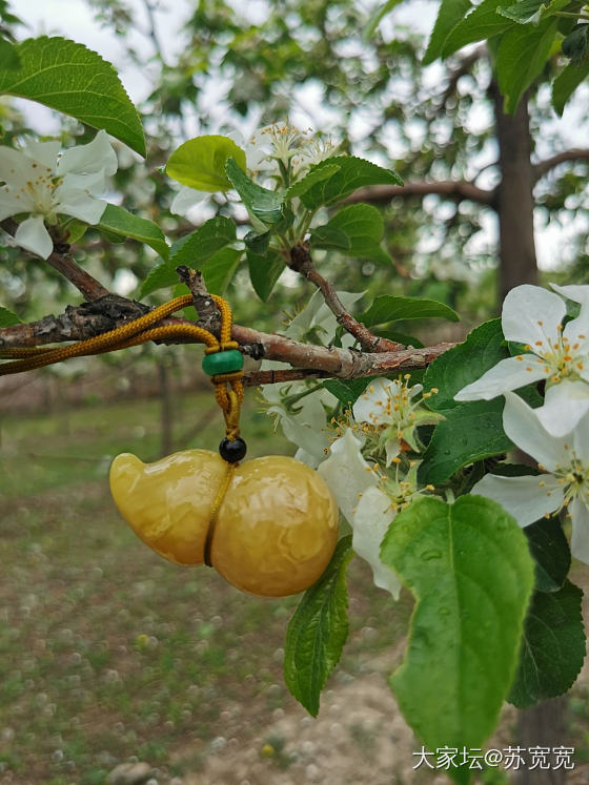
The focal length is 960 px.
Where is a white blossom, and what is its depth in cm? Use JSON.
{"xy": [362, 503], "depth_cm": 21.0}
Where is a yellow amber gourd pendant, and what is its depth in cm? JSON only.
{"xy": [239, 513], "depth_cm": 20.9}
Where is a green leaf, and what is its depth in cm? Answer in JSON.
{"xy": [459, 615], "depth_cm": 17.9}
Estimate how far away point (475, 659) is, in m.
0.17
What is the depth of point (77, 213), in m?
0.23
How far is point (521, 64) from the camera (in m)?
0.27
